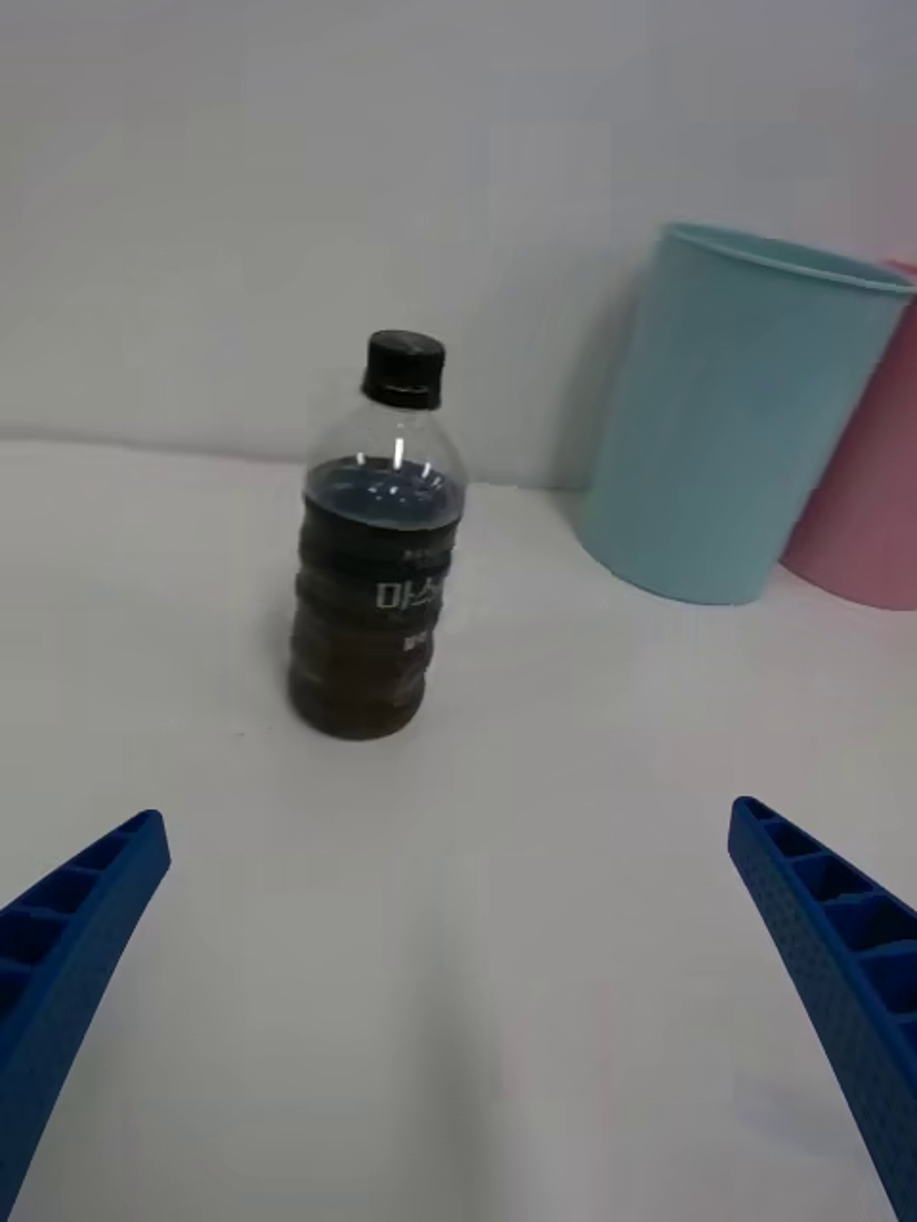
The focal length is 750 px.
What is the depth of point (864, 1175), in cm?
22.6
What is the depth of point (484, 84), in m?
0.478
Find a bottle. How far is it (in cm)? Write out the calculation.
Position in the image: (375, 575)
Opposite edges: (340, 737), (414, 333)
Size in the image = √((414 - 340)² + (737 - 333)²) = 411 px
True size ≈ 18.2 cm
Distance from the camera = focal length × true size / size in the image = 750 × 18.2 / 411 = 33.2 cm
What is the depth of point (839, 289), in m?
0.412
